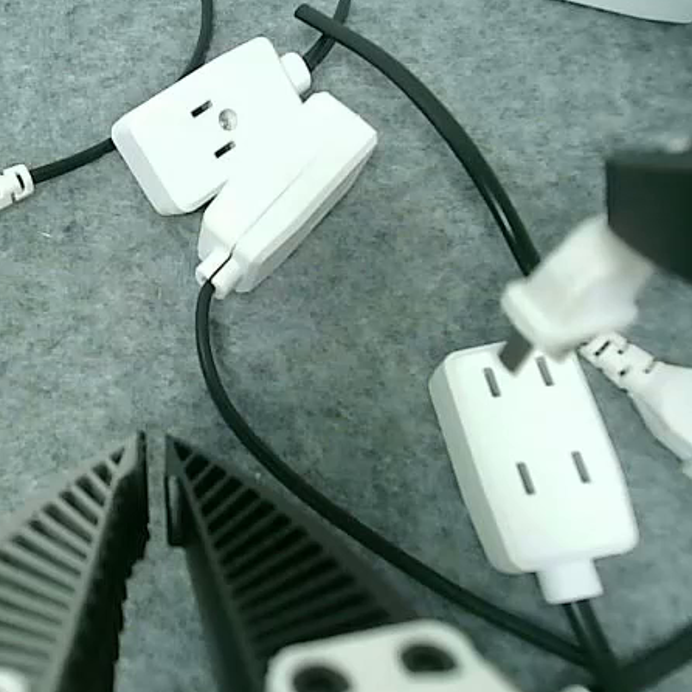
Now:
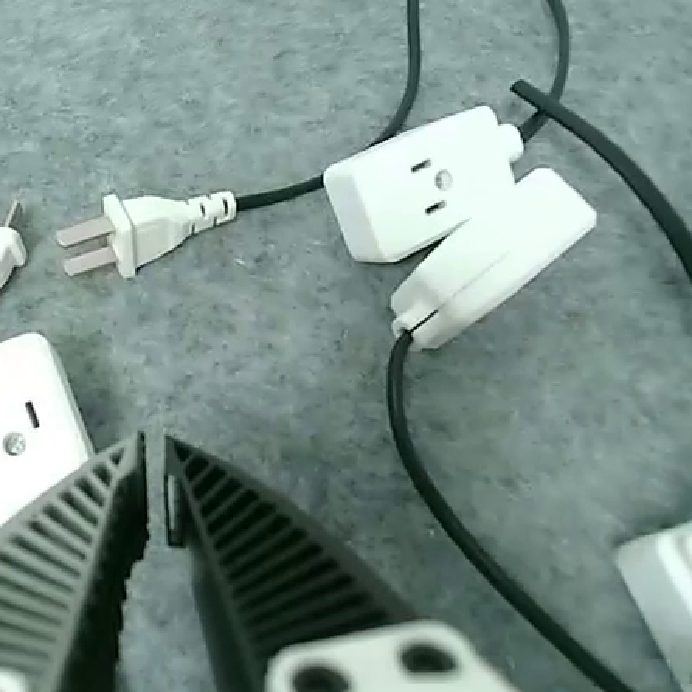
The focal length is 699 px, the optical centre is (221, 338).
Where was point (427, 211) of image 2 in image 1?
[217, 155]
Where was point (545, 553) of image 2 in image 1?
[369, 474]
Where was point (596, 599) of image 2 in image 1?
[420, 510]
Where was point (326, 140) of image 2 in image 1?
[124, 95]
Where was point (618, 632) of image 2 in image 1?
[445, 535]
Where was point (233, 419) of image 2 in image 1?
[52, 398]
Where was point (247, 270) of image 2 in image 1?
[56, 243]
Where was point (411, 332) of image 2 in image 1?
[211, 280]
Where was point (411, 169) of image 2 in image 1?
[192, 114]
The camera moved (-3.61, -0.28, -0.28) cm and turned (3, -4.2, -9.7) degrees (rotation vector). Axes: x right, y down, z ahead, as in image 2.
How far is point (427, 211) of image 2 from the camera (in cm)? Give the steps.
Same point in image 1: (217, 155)
Lens distortion: small
With the camera's turn undone = (217, 155) rotated by (-3, 4.2, 9.7) degrees = (295, 199)
Shift in x = 295 − 427 = -132 px
Pixels from centre = 295 − 221 = 74 px
Depth = (focal length × move right − pixels from centre × move ahead) / shift = (699 × (-3.61) − 74 × (-0.28)) / (-132) = (-2523.39 − (-20.72)) / (-132) = -2502.67 / (-132) = 19.0 cm
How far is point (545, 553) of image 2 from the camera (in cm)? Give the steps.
Same point in image 1: (369, 474)
Lens distortion: small
With the camera's turn undone = (369, 474) rotated by (-3, 4.2, 9.7) degrees = (396, 543)
Shift in x = 396 − 545 = -149 px
Pixels from centre = 396 − 221 = 175 px
Depth = (focal length × move right − pixels from centre × move ahead) / shift = (699 × (-3.61) − 175 × (-0.28)) / (-149) = (-2523.39 − (-49)) / (-149) = -2474.39 / (-149) = 16.6 cm
